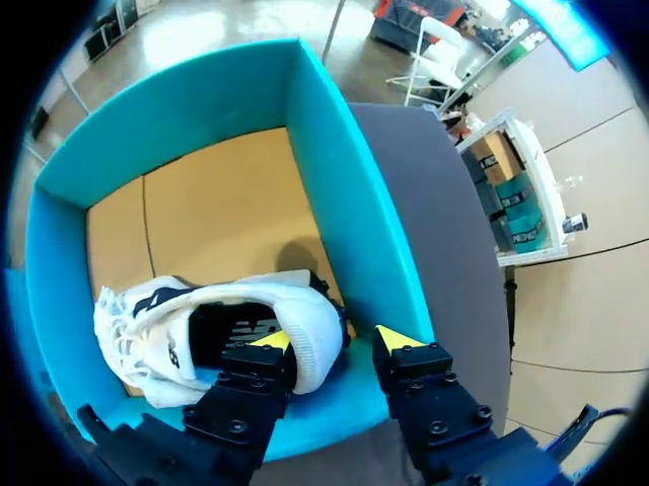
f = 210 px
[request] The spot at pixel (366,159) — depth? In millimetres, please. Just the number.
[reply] 114
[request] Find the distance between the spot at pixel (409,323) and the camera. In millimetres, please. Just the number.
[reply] 121
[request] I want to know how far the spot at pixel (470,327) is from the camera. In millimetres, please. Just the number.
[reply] 289
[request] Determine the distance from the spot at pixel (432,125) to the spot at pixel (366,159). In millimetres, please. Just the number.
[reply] 343
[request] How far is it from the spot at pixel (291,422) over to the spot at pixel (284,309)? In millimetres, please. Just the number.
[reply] 75
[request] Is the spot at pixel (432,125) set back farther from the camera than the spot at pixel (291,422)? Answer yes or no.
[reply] Yes.
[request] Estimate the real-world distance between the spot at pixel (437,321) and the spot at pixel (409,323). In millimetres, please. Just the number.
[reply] 189
